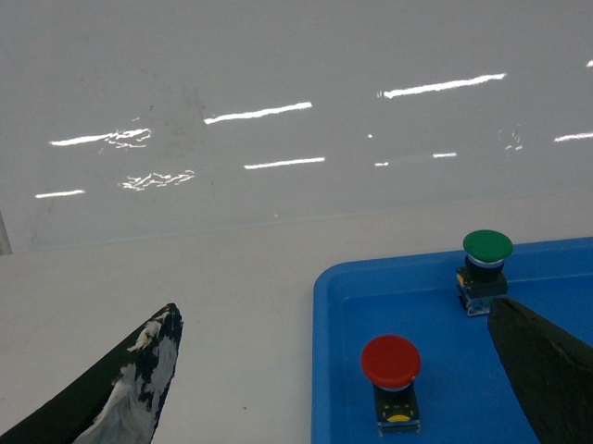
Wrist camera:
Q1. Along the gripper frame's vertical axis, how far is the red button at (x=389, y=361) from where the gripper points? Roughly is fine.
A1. 12 centimeters down

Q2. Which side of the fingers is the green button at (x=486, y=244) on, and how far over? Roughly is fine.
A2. 15 centimeters to the right

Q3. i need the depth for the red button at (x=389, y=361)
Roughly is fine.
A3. about 24 centimeters

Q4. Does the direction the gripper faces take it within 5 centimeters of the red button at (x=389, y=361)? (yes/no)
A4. no

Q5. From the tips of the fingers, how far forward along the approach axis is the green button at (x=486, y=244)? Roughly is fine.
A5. about 18 centimeters

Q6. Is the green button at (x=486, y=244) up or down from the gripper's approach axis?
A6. down

